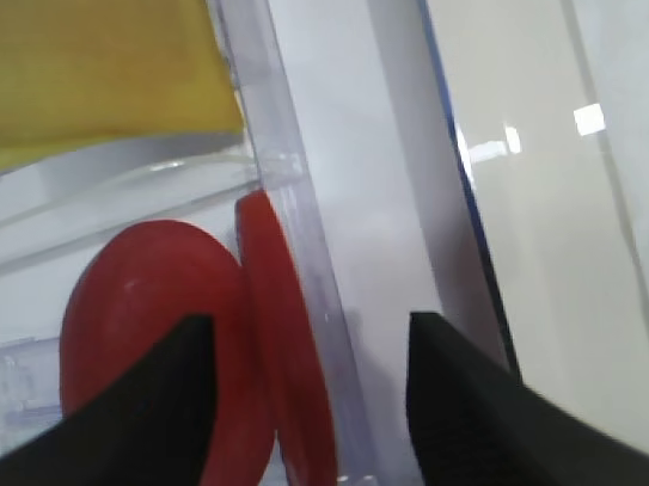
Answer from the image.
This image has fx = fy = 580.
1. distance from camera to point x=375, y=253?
18.8 cm.
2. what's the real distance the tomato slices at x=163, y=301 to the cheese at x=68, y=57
6.9 cm.
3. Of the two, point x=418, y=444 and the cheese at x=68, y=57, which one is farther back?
The cheese at x=68, y=57.
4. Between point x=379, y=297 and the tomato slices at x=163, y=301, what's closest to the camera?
The tomato slices at x=163, y=301.
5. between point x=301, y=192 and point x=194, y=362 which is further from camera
Point x=301, y=192.
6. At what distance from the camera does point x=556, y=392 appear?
16.7 cm.
